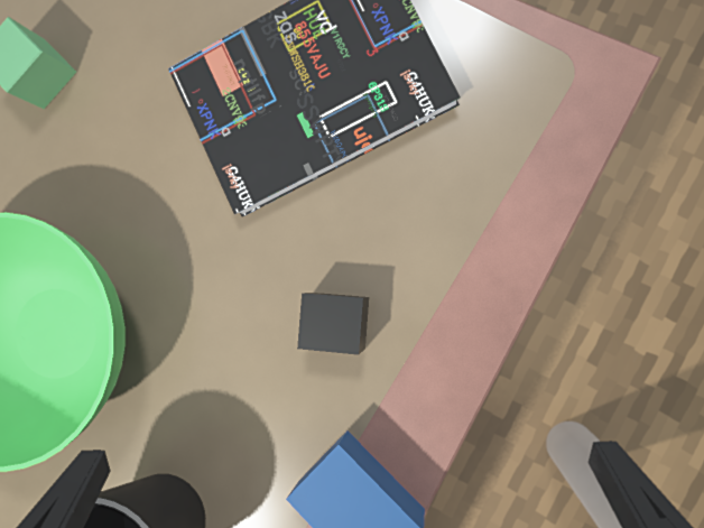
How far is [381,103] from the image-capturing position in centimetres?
36.3

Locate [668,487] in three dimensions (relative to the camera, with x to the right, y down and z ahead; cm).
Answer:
(60.2, 42.4, 103.6)

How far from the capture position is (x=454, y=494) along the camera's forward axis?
3.593 ft

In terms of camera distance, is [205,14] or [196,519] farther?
[205,14]

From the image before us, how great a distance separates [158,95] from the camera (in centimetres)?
40.5

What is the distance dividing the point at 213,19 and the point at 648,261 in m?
0.960

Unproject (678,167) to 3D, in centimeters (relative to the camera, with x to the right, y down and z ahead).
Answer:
(63.3, -18.7, 105.7)

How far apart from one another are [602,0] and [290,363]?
1076 mm

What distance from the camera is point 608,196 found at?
107.5 centimetres

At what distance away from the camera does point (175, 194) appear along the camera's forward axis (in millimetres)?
399

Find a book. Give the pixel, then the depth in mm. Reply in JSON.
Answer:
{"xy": [311, 91], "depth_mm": 371}

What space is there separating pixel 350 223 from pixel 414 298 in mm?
68

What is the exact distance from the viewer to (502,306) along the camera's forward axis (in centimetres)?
36.2

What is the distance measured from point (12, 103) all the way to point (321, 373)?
317mm

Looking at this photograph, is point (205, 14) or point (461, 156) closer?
point (461, 156)

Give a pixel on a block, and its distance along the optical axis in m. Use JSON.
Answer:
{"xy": [333, 323], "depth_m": 0.345}

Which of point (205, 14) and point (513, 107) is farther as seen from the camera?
point (205, 14)

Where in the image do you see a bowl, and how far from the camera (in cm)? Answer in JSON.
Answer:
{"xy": [48, 340], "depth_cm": 40.6}

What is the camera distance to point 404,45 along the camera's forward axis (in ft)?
1.189

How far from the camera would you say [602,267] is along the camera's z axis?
107.1cm
